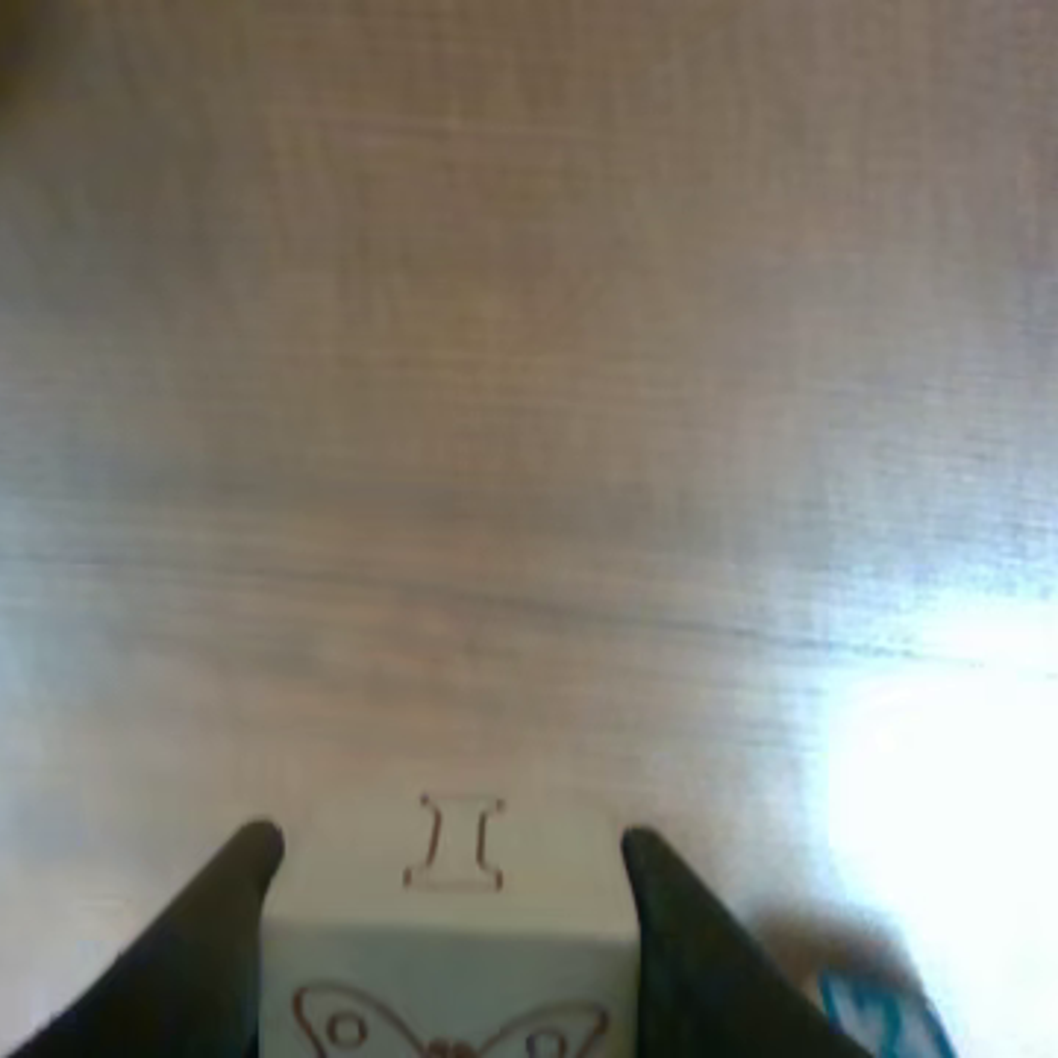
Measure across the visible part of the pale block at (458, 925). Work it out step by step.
Actual size ≈ 2.9 cm
Opposite edges: (265, 925), (636, 925)
Size in pixels = 636 - 265 = 371 px
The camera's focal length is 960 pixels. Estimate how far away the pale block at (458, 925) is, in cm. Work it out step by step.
Depth = focal length × actual size / size in pixels = 960 × 2.9 / 371 = 7.5 cm
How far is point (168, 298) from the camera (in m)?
0.17
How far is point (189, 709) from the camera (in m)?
0.20
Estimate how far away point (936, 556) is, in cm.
17.2
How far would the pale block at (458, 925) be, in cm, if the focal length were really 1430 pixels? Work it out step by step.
Depth = focal length × actual size / size in pixels = 1430 × 2.9 / 371 = 11.2 cm
